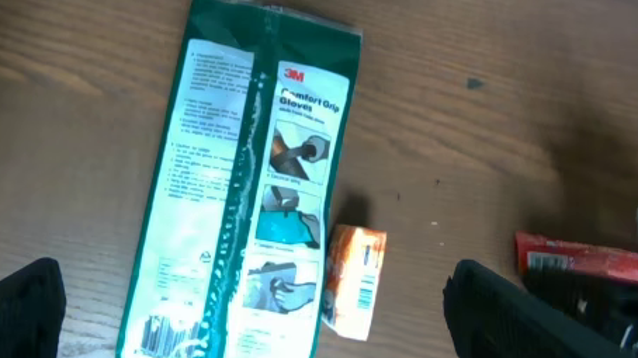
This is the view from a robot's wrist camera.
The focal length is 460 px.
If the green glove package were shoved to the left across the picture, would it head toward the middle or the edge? The edge
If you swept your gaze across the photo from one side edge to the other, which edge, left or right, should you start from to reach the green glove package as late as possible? Right
